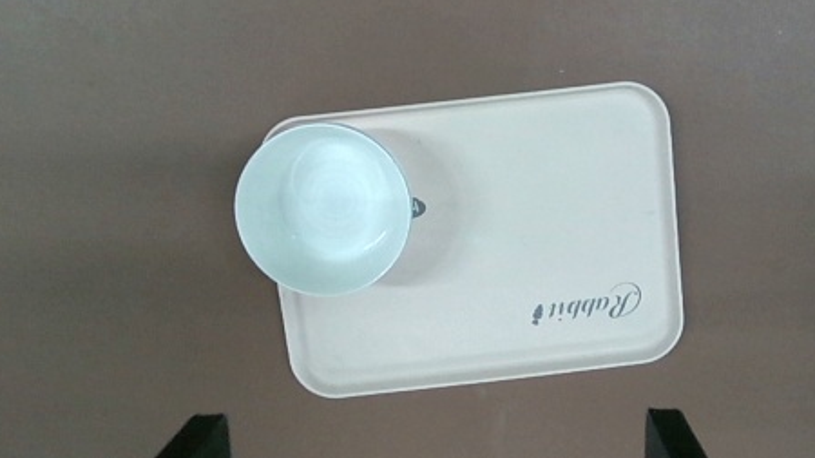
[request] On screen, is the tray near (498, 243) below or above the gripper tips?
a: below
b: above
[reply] b
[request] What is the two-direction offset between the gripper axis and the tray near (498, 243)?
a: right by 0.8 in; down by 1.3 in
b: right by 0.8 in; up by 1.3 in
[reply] a
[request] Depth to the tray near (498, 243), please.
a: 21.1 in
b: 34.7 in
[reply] a
